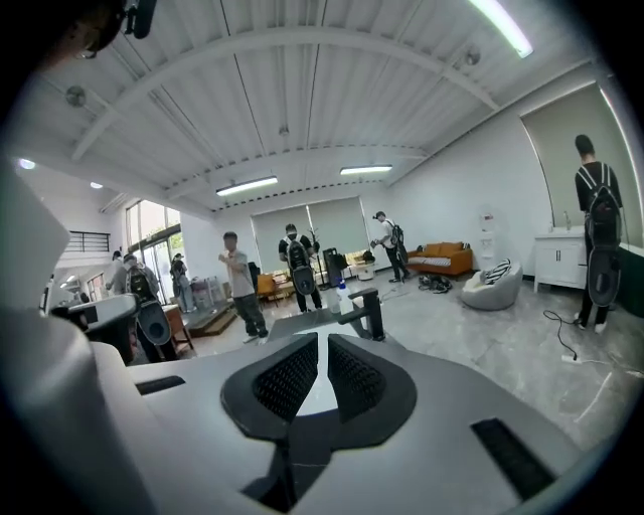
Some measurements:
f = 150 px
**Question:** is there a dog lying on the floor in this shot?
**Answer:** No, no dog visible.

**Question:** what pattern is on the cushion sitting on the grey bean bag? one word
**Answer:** Striped

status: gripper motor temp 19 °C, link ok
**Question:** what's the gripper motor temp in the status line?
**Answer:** 19 °C

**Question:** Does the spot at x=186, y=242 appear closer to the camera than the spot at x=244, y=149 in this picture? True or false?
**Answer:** False

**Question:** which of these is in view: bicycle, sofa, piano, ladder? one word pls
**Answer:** Sofa

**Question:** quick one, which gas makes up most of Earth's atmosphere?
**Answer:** Nitrogen

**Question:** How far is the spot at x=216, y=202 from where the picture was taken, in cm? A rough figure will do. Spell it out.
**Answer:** Three hundred forty centimetres

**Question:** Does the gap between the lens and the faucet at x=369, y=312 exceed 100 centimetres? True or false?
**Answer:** False

